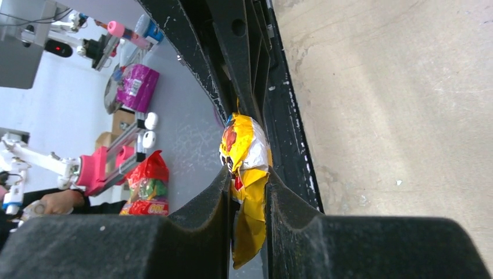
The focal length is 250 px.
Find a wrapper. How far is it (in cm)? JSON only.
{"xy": [243, 148], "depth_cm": 12.6}
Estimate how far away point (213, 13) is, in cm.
13.5
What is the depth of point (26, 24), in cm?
91.1
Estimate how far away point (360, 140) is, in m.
0.311
